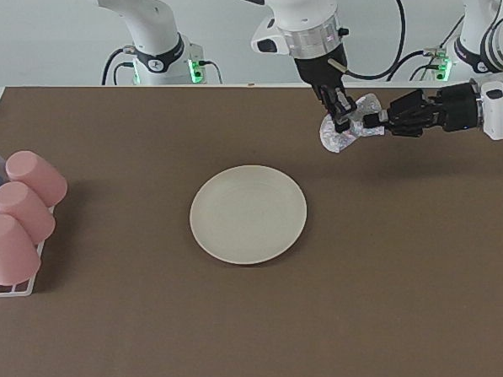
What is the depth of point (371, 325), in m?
0.91
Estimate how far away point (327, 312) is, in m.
0.92
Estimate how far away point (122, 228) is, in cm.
101.3
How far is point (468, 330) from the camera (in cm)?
90.6
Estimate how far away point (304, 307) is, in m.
0.92
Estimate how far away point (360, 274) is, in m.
0.96
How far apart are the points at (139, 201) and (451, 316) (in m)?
0.65
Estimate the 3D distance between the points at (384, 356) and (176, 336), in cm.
35.8
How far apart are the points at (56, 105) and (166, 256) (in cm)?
51.0
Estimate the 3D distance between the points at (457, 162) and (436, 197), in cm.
10.8
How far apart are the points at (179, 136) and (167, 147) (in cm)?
3.8
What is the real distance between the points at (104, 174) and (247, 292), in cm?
41.4
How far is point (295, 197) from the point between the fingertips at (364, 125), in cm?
25.9
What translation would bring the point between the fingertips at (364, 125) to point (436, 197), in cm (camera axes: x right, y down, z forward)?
16.8, 12.4, 22.0
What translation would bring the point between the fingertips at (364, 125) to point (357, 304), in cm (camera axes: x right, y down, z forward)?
-0.6, 31.3, 7.7
